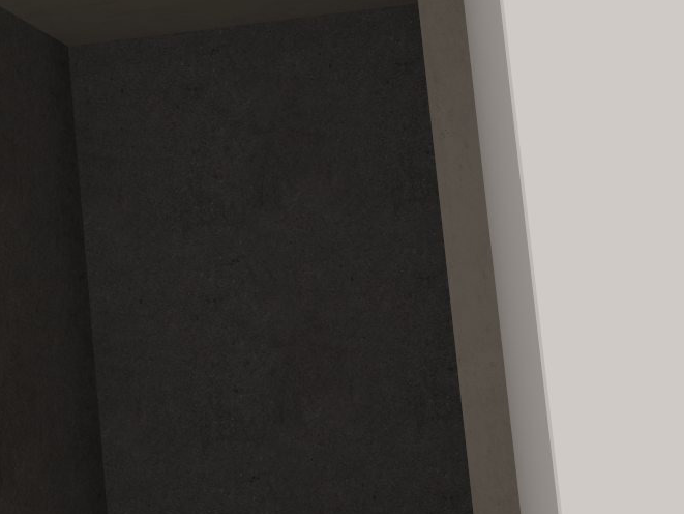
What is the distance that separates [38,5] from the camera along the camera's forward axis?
3.86 metres

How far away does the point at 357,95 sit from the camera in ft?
14.0

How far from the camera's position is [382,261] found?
423 cm

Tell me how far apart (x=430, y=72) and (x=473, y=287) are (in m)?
0.83

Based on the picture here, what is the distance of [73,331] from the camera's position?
4220 mm

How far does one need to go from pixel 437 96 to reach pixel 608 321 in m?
3.07

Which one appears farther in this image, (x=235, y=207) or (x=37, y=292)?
(x=235, y=207)

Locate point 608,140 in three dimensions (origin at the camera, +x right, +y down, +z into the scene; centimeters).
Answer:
(13, -6, 43)

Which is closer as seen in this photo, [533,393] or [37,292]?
[533,393]

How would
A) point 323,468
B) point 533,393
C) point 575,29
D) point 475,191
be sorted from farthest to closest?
1. point 323,468
2. point 475,191
3. point 533,393
4. point 575,29

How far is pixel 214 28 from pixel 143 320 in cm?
141

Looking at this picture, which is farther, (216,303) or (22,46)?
(216,303)

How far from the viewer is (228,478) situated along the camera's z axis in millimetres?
4309

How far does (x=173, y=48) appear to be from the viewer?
440 cm

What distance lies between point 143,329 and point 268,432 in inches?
29.9

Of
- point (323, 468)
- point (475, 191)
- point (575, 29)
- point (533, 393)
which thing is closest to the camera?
point (575, 29)

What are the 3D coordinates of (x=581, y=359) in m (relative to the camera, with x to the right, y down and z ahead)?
(0.11, 0.05, 0.43)

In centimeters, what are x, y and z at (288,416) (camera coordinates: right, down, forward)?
(-24, 73, 428)

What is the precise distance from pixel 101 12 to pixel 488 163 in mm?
3549

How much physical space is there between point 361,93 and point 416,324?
1102mm

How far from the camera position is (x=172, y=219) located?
437cm

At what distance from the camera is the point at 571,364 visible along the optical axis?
427 mm

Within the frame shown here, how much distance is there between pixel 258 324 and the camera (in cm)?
431
